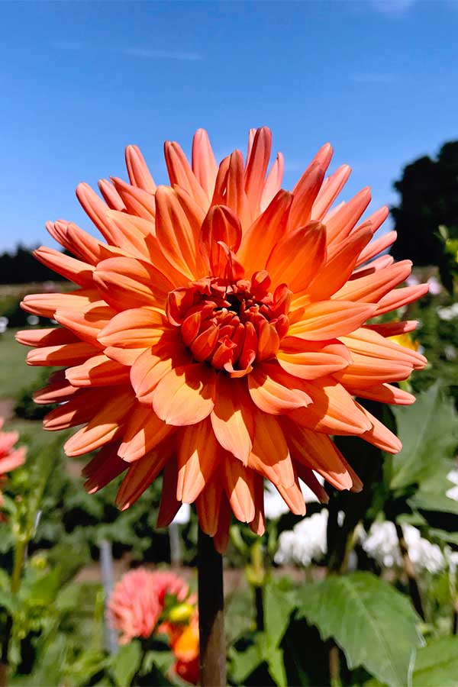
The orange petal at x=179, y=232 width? 2.0 cm
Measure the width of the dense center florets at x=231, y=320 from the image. 5.4 cm
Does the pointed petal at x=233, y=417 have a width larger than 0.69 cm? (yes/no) yes
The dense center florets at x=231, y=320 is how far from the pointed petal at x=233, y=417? 4.5 cm
